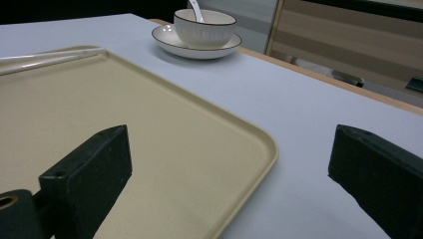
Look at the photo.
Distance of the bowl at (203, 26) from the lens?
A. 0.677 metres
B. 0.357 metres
B.
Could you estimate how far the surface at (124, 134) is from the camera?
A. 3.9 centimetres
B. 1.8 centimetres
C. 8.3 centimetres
C.
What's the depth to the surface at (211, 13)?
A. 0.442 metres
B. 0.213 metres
A.
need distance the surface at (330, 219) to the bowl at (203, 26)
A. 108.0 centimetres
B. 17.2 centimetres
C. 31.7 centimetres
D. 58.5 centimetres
C.
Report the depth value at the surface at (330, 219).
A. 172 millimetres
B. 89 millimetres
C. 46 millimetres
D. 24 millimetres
A.
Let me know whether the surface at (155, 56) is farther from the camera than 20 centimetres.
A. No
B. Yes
B.
